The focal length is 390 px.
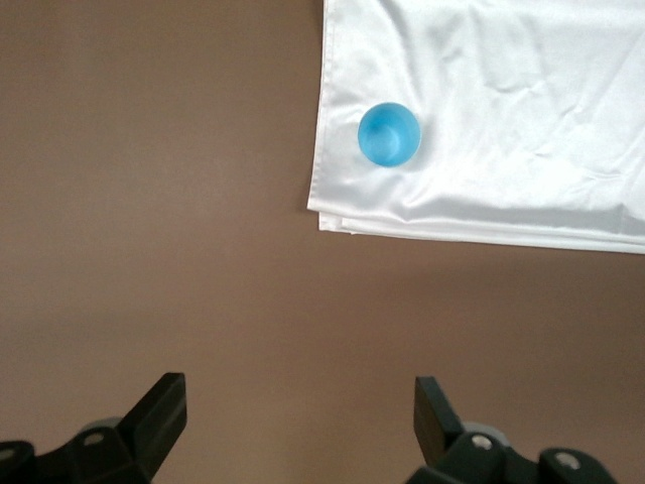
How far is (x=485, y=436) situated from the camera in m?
0.112

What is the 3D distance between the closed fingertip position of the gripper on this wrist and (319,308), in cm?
41.3

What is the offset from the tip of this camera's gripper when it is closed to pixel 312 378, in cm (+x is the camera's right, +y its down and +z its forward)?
(-0.9, 13.8, 42.7)

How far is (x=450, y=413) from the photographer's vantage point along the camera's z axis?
121mm

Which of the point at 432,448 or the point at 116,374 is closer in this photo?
the point at 432,448

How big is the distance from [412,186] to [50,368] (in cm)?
61.5

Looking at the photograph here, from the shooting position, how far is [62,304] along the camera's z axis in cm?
58.7

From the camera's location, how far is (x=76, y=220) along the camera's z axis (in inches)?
22.45

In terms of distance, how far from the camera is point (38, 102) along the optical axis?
550 millimetres

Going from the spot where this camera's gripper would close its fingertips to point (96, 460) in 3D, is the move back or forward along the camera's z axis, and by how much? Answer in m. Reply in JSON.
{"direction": "back", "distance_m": 0.069}

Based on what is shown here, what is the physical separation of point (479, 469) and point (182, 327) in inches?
21.97

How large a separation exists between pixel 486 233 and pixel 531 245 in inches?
2.68

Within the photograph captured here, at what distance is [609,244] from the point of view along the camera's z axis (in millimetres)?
547

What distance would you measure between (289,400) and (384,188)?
13.77 inches

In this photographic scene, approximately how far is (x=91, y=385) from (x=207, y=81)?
494mm

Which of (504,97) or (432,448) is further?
(504,97)

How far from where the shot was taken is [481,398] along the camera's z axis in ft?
1.924

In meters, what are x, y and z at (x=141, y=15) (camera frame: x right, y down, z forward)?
(-0.253, -0.317, 0.531)

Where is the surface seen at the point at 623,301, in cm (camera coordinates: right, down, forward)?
(43.1, 8.1, 56.1)

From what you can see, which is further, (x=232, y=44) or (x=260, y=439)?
(x=260, y=439)

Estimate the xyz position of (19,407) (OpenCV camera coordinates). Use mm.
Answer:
(-482, 254, 611)

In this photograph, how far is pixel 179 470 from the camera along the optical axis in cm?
61.8

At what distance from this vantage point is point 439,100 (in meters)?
0.531

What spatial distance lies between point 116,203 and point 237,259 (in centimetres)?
19.4

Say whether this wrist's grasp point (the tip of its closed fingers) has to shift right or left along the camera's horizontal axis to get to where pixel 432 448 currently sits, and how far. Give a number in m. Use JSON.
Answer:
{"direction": "right", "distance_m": 0.044}

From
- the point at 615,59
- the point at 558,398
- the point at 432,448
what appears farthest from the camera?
the point at 558,398

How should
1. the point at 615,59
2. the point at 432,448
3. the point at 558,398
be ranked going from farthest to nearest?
1. the point at 558,398
2. the point at 615,59
3. the point at 432,448
